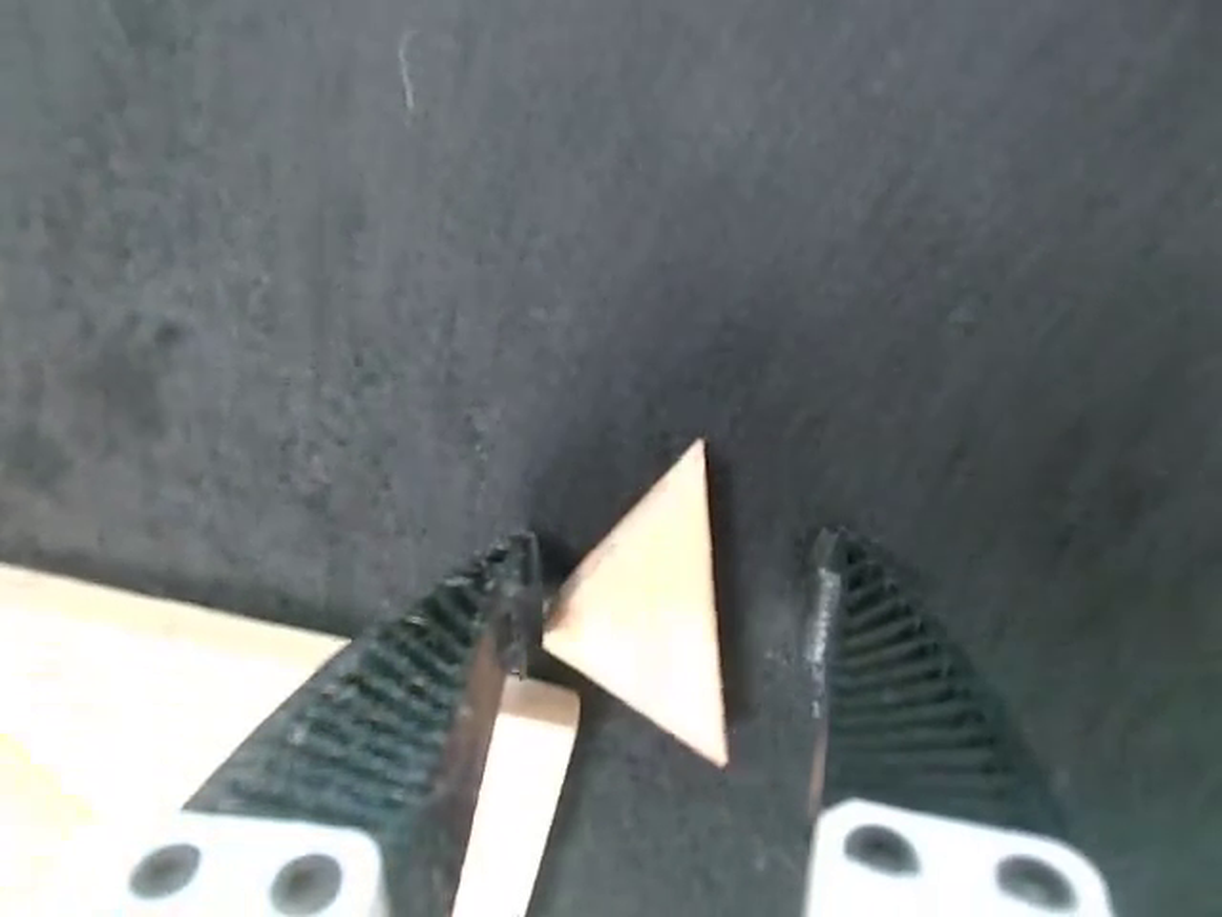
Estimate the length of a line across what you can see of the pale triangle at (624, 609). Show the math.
Actual size ≈ 2.3 cm
Opposite edges: (548, 615), (714, 603)
Size in pixels = √((714 − 548)² + (615 − 603)²) = 166 px
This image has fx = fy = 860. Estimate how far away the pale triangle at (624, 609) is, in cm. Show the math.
Distance from the camera = focal length × actual size ÷ size in pixels = 860 × 2.3 ÷ 166 = 11.9 cm
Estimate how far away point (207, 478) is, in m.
0.123
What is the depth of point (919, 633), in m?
0.102
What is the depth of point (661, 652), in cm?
12.3
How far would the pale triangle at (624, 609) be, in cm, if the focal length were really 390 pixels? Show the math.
Distance from the camera = focal length × actual size ÷ size in pixels = 390 × 2.3 ÷ 166 = 5.4 cm
